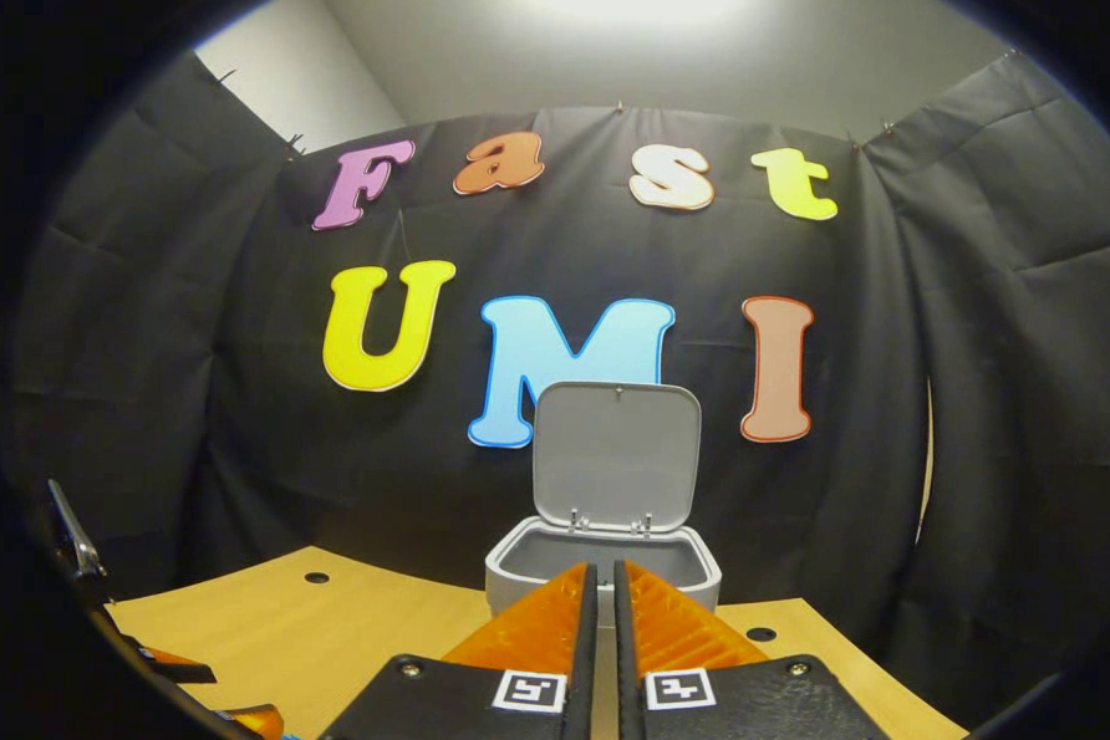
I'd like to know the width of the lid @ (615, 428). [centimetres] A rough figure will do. Approx. 19 centimetres
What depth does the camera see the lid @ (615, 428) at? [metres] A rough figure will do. Approx. 0.44 metres
